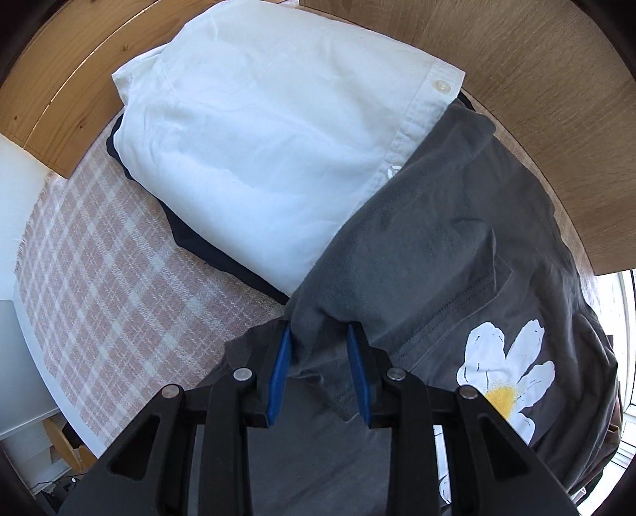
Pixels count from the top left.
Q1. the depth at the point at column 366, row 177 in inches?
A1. That's 4.6 inches.

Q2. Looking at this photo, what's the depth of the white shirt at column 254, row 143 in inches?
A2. Estimated at 4.4 inches.

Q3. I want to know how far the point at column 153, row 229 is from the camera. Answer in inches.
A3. 6.0 inches from the camera.

